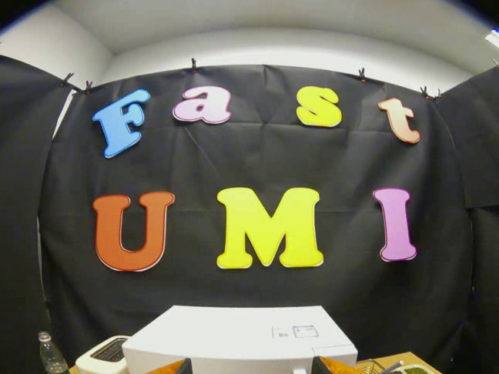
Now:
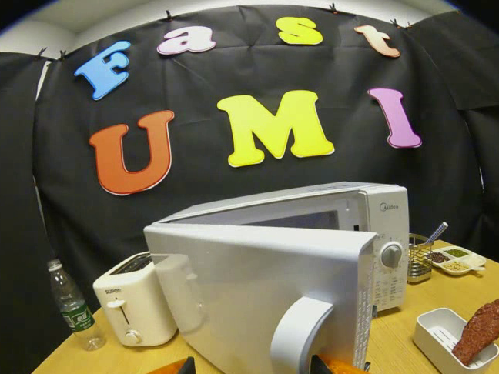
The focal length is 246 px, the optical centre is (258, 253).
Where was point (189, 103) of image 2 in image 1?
[191, 187]
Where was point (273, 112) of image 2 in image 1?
[270, 213]
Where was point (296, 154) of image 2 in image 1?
[284, 263]
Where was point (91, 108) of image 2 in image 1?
[100, 166]
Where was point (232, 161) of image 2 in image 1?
[220, 262]
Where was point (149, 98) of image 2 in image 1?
[155, 170]
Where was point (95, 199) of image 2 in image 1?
[91, 265]
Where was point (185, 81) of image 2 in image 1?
[192, 159]
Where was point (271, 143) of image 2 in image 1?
[261, 248]
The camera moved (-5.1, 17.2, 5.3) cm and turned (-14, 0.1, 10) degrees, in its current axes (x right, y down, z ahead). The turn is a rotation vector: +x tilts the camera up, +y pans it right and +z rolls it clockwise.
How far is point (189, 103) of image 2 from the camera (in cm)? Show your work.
Same point in image 1: (191, 187)
Lens distortion: too large to triangulate
Depth by eye ~ 63.0 cm
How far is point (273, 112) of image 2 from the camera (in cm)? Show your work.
Same point in image 1: (270, 213)
Lens distortion: too large to triangulate
Depth by eye ~ 66.2 cm
